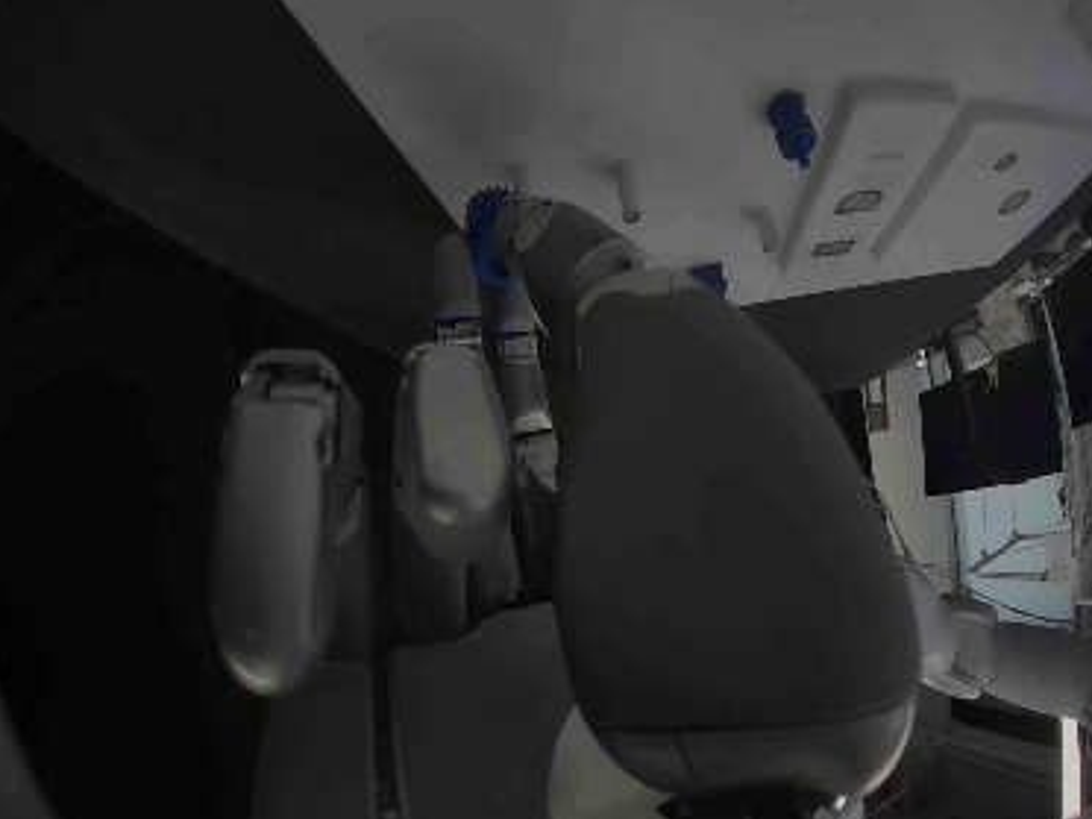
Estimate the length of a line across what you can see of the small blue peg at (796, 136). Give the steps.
True size ≈ 2.4 cm
Endpoints: (778, 92), (809, 168)
Size in the image = sqrt((809 - 778)^2 + (168 - 92)^2) = 82 px
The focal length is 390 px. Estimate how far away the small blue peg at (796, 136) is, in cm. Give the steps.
Distance from the camera = focal length * true size / size in the image = 390 * 2.4 / 82 = 11.4 cm
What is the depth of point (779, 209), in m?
0.173
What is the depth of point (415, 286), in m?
0.209
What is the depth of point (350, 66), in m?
0.089
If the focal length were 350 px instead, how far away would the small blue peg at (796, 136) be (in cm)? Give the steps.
Distance from the camera = focal length * true size / size in the image = 350 * 2.4 / 82 = 10.2 cm
